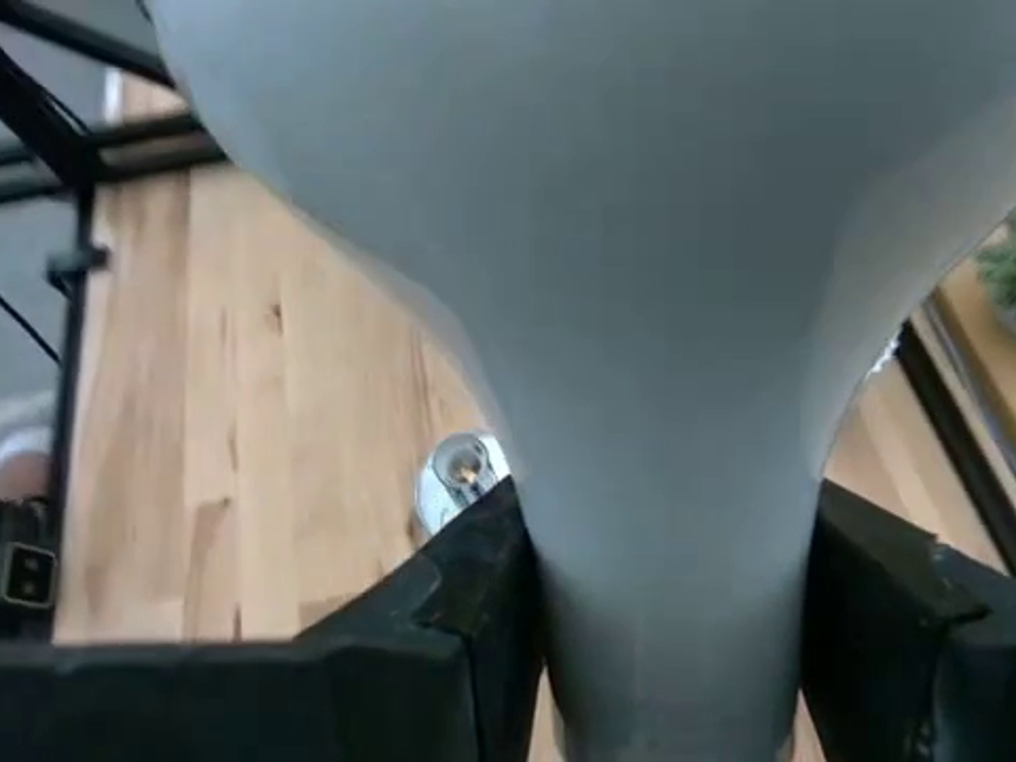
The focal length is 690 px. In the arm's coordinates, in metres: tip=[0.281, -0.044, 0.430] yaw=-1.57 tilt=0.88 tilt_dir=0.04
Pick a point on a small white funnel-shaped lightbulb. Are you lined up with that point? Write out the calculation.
Small white funnel-shaped lightbulb: pixel (661, 318)
Spot straight below the gripper: (659, 493)
Offset right in the image ≈ -0.002 m
Offset up in the image ≈ -0.004 m
Image right, in the arm's axes = (cos(yaw), sin(yaw)) = (cos(-1.57), sin(-1.57)) = (0.001, -1.000)
Image up, in the arm's axes = (-sin(yaw), cos(yaw)) = (1.000, 0.001)
Move = offset right × image right + offset up × image up = -0.002 × (0.001, -1.000) + (-0.004) × (1.000, 0.001) = (-0.004, 0.002) m
New position = tip + move = (0.281, -0.044) + (-0.004, 0.002) = (0.277, -0.042) m
Length of the move = √((-0.004)² + 0.002²) = 0.004 m
Lined up (within 0.02 m)? 0.004 < 0.02, so yes
